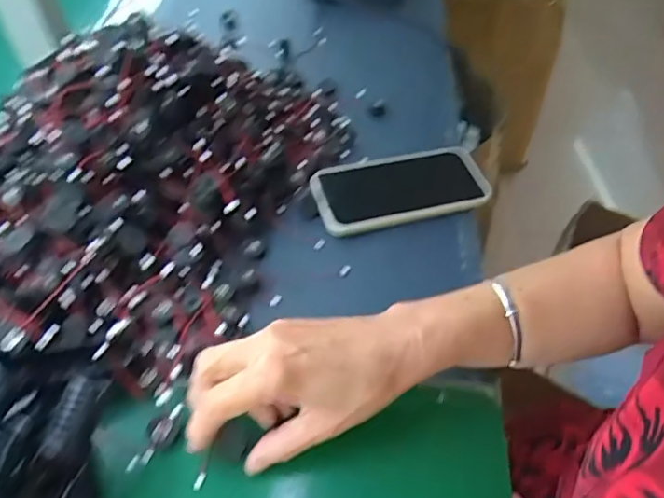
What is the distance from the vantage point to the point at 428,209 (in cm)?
49.4

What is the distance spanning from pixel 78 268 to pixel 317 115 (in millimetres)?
285

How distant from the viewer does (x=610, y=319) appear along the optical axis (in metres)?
0.363

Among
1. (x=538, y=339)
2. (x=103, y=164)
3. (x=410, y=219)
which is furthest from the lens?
(x=410, y=219)

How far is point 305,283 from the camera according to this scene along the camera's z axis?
0.464m

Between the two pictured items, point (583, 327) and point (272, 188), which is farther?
point (272, 188)

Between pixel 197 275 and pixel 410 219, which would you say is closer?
pixel 197 275

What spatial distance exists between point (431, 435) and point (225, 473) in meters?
0.143

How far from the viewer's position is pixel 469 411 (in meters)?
0.371

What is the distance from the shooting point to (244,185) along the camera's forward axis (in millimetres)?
508

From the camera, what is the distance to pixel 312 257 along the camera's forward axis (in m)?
0.478

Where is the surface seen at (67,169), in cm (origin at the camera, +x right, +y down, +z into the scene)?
(-19.6, -6.0, 42.4)

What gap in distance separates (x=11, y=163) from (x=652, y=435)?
18.56 inches

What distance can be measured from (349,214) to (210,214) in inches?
4.70

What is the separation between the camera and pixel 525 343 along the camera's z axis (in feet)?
1.159

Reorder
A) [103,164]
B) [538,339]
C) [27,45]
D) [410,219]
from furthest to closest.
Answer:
[27,45], [410,219], [103,164], [538,339]

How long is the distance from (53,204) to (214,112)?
0.508 ft

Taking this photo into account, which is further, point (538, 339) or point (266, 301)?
point (266, 301)

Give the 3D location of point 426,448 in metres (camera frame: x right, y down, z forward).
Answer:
(0.067, 0.141, 0.374)

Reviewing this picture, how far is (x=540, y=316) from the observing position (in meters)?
0.348

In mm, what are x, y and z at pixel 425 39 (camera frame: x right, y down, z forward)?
(130, -288, 731)

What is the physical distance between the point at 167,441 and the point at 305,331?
0.125 metres

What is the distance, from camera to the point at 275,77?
25.51 inches
